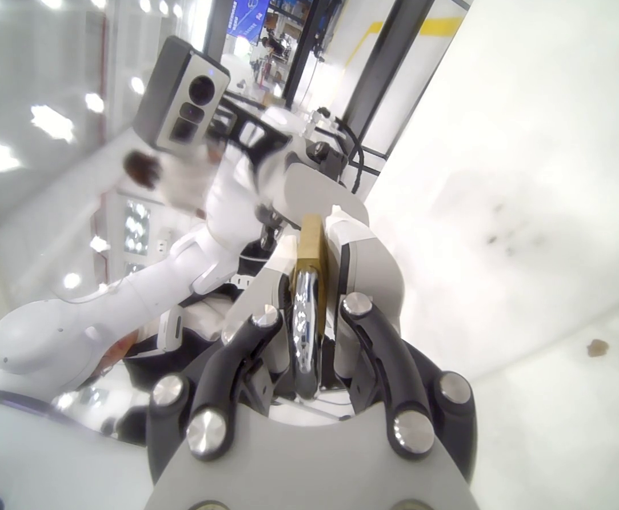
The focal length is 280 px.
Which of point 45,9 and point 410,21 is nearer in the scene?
point 410,21

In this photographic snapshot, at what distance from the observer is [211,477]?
0.05 metres

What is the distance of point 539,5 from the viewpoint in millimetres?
260

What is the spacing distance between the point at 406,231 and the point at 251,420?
1.285 feet

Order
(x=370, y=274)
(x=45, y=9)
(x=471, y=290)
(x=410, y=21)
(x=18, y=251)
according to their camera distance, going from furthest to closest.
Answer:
(x=18, y=251) > (x=45, y=9) > (x=410, y=21) > (x=471, y=290) > (x=370, y=274)

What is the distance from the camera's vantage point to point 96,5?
323.4 cm

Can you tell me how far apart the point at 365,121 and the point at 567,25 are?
1032 millimetres

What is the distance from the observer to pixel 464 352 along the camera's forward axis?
276 mm

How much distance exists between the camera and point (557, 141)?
8.93 inches

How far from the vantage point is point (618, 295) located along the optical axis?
170mm

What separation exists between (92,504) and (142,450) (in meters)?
0.08

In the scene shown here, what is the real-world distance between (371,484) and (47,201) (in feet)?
17.38

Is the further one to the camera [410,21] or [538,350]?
[410,21]

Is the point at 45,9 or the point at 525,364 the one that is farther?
the point at 45,9

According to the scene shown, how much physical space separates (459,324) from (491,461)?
12.3 cm

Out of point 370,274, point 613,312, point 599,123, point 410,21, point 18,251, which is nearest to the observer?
point 370,274

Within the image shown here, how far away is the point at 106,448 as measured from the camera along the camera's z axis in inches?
12.22

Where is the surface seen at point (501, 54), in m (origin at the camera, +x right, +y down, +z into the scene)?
(0.232, -0.242, 0.302)

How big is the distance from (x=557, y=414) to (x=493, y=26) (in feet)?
1.45

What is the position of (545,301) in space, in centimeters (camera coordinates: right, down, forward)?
(19.5, 3.9, 21.5)

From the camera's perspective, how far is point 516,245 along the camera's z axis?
247 millimetres

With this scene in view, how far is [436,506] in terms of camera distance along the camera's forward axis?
48mm

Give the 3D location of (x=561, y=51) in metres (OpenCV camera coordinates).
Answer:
(0.244, -0.198, 0.232)
